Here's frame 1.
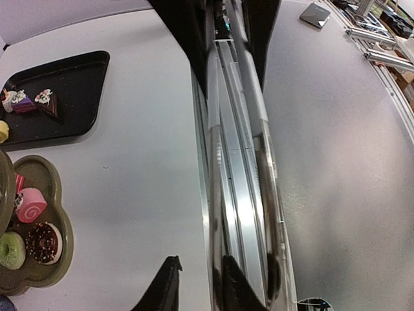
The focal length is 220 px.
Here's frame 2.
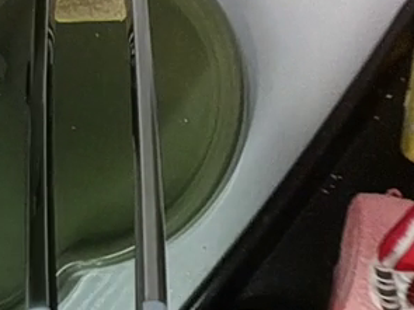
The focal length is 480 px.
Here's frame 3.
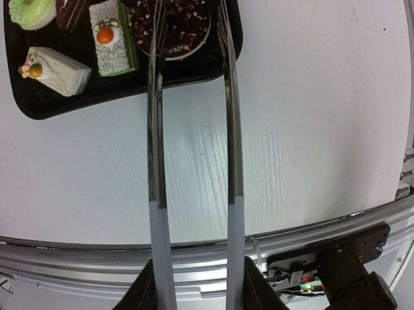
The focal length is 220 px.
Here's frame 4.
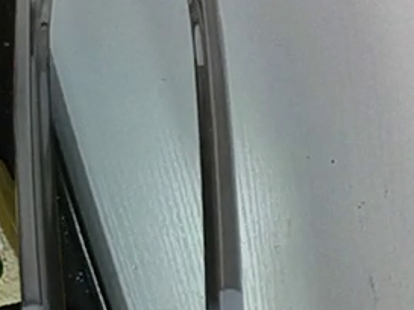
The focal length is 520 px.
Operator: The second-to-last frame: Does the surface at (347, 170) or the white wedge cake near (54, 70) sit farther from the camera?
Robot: The surface at (347, 170), by depth.
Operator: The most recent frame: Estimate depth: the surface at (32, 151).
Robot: Depth: 8 cm.
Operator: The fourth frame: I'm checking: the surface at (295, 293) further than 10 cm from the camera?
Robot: Yes.
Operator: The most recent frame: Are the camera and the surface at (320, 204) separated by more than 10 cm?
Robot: Yes.
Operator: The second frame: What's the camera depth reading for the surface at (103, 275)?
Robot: Around 23 cm.
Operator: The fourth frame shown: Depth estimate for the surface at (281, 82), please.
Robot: Around 24 cm.
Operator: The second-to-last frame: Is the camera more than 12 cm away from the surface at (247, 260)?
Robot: No.
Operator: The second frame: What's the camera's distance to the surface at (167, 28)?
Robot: 22 cm, roughly.
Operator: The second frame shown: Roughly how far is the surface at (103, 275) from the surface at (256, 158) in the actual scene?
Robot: I get 9 cm.
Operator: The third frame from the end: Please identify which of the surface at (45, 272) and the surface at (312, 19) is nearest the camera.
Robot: It looks like the surface at (45, 272) is nearer.
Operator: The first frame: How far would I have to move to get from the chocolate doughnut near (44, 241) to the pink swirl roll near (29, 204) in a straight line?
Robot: Close to 7 cm.
